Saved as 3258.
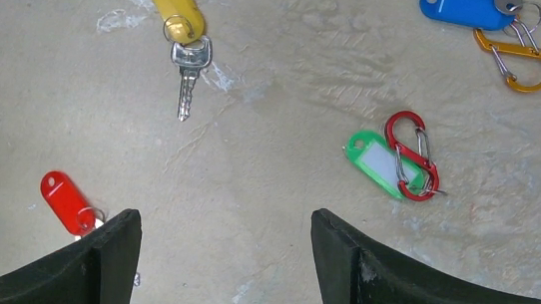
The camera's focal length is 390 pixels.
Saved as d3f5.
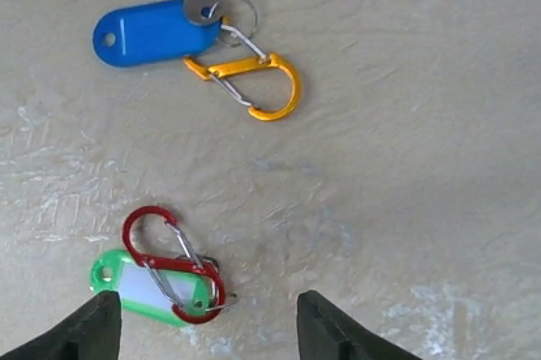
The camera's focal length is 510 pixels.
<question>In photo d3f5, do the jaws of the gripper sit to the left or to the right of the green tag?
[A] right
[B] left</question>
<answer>[A]</answer>
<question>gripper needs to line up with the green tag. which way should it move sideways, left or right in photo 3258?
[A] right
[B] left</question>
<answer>[A]</answer>
